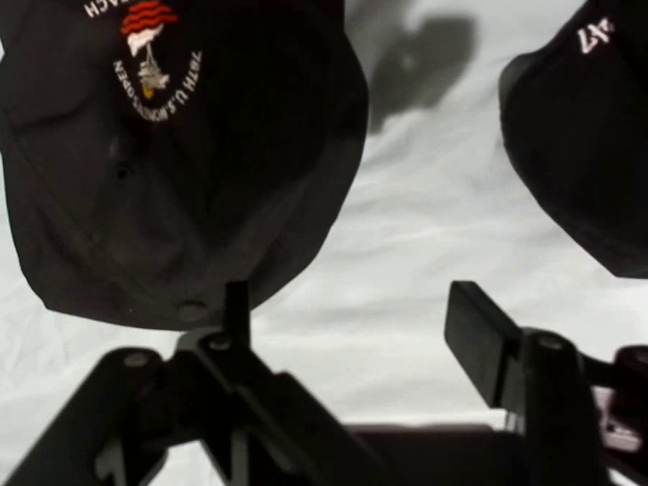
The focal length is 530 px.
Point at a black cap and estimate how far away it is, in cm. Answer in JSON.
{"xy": [178, 106], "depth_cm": 21.2}
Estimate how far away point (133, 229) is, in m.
0.230
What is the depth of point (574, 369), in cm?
11.1
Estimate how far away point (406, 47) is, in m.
0.259
